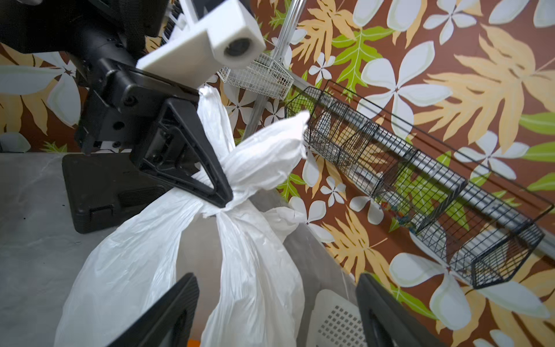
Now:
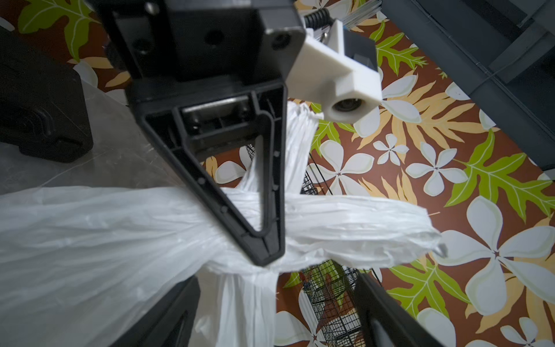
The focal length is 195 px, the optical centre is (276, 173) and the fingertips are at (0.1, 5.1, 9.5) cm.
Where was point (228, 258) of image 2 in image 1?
[206, 209]
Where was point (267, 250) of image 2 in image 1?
[221, 199]
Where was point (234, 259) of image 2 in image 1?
[210, 208]
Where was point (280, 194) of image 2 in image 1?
[212, 165]
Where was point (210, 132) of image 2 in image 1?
[165, 154]
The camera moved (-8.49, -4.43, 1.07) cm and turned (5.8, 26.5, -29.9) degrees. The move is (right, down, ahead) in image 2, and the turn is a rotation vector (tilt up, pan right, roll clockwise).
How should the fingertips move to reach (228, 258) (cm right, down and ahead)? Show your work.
Match in image 1: (206, 209)
Lens distortion: small
Corrected for the turn = (206, 209) rotated by (-5.8, -26.5, 29.9) degrees = (54, 161)
Disparity in x = 54 - 228 = -174 px
Pixels from centre = 54 - 276 = -222 px
Depth = (focal length * move right - pixels from centre * move ahead) / disparity = (195 * (-8.49) - (-222) * 1.07) / (-174) = (-1655.55 - (-237.54)) / (-174) = -1418.01 / (-174) = 8.1 cm
Right of the camera: about -2.0 cm
Down from the camera: about 3.4 cm
From the fingertips = (right, down, depth) - fingertips = (-2.0, 3.4, 8.1) - (0.1, 5.1, 9.5) = (-2.1, -1.7, -1.4) cm
Would the fingertips close on that exact spot? no
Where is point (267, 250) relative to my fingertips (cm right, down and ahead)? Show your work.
Match in image 1: (221, 199)
Lens distortion: small
Corrected for the turn = (221, 199) rotated by (-5.8, -26.5, 29.9) degrees = (87, 160)
Disparity in x = 87 - 267 = -180 px
Pixels from centre = 87 - 276 = -189 px
Depth = (focal length * move right - pixels from centre * move ahead) / disparity = (195 * (-8.49) - (-189) * 1.07) / (-180) = (-1655.55 - (-202.23)) / (-180) = -1453.32 / (-180) = 8.1 cm
Right of the camera: about -0.4 cm
Down from the camera: about 3.0 cm
From the fingertips = (right, down, depth) - fingertips = (-0.4, 3.0, 8.1) - (0.1, 5.1, 9.5) = (-0.5, -2.1, -1.4) cm
Would the fingertips close on that exact spot? no
